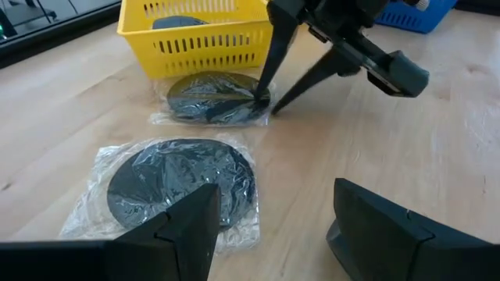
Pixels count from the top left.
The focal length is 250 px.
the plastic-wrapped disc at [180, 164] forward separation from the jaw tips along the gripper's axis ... 7 centimetres
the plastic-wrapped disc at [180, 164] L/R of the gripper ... Left
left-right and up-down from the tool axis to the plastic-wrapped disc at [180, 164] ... 6 centimetres to the left, 2 centimetres down
